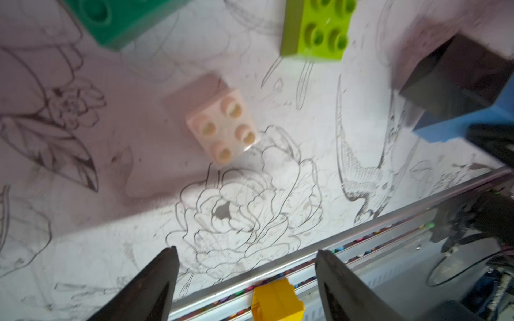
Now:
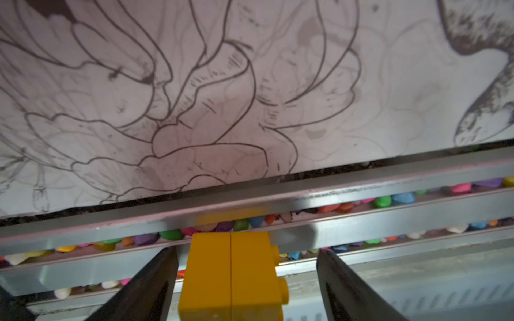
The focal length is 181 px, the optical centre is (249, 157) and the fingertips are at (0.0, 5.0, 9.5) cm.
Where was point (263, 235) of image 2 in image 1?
[285, 279]
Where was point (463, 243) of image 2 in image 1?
[364, 260]
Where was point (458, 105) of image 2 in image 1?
[353, 214]
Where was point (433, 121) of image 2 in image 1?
[346, 220]
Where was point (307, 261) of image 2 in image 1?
[305, 285]
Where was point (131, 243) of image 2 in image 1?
[219, 302]
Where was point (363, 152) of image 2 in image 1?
[323, 236]
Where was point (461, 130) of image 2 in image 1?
[355, 221]
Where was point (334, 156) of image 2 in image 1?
[313, 240]
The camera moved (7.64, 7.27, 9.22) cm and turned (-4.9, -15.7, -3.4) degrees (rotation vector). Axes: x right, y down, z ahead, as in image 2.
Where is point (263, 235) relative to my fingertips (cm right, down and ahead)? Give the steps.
Match in image 1: (285, 279)
Lens distortion: small
With the camera's turn undone = (285, 279) rotated by (4.9, 15.7, 3.4) degrees = (330, 271)
Disparity in x = 330 - 263 = 67 px
Pixels from centre = 330 - 249 = 81 px
Depth = (focal length × move right - pixels from centre × move ahead) / disparity = (181 × 7.64 - 81 × 9.22) / 67 = (1382.84 - 746.82) / 67 = 636.02 / 67 = 9.5 cm
Right of the camera ≈ 0.8 cm
Down from the camera ≈ 3.8 cm
Offset = (right, down, depth) - fingertips = (0.8, 3.8, 9.5) - (0.0, 5.0, 9.5) = (0.8, -1.2, 0.0) cm
Would the fingertips close on that exact spot? maybe
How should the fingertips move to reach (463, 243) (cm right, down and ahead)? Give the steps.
Match in image 1: (364, 260)
Lens distortion: small
With the camera's turn undone = (364, 260) rotated by (4.9, 15.7, 3.4) degrees = (433, 272)
Disparity in x = 433 - 463 = -30 px
Pixels from centre = 433 - 249 = 184 px
Depth = (focal length × move right - pixels from centre × move ahead) / disparity = (181 × 7.64 - 184 × 9.22) / (-30) = (1382.84 - 1696.48) / (-30) = -313.64 / (-30) = 10.5 cm
Right of the camera ≈ 12.6 cm
Down from the camera ≈ 4.6 cm
Offset = (right, down, depth) - fingertips = (12.6, 4.6, 10.5) - (0.0, 5.0, 9.5) = (12.6, -0.4, 1.0) cm
Would the fingertips close on that exact spot? no
